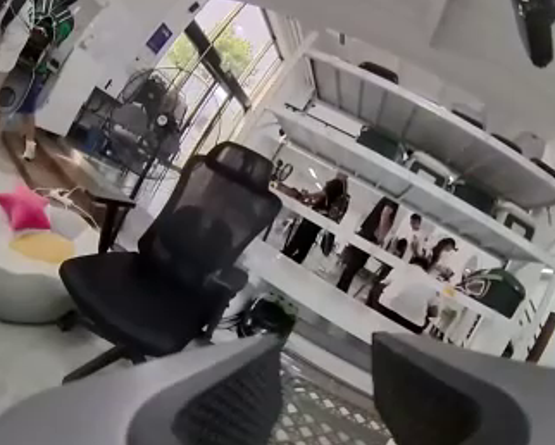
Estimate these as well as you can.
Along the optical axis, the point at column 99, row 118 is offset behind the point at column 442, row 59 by 1.64 metres.
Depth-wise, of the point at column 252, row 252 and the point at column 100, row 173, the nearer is the point at column 252, row 252.
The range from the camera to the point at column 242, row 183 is 1.27 metres.
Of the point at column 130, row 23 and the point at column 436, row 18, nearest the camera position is the point at column 436, row 18.
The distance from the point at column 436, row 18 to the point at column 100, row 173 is 3.62 metres.
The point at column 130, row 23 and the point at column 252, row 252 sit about 3.99 metres from each other.
